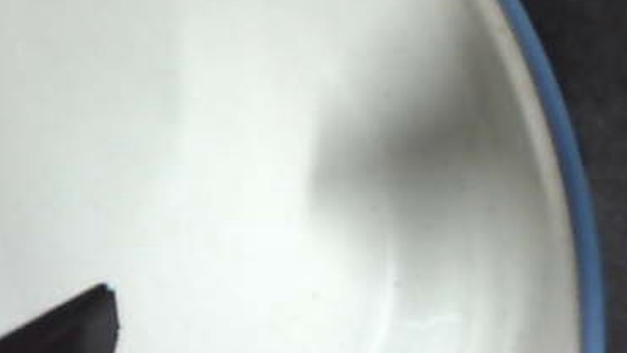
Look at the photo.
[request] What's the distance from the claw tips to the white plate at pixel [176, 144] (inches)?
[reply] Approximately 2.9 in
